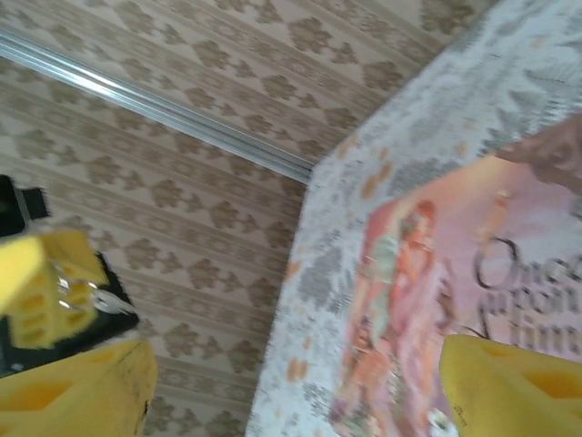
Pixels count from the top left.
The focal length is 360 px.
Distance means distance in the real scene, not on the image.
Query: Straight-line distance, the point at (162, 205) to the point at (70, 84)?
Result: Roughly 13.0 inches.
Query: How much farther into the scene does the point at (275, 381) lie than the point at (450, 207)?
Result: The gap is 14.9 inches.
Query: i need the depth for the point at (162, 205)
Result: The depth is 30.5 inches.
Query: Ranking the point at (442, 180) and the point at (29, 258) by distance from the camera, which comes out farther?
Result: The point at (442, 180) is deeper.
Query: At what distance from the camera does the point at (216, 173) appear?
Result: The point at (216, 173) sits about 33.1 inches away.
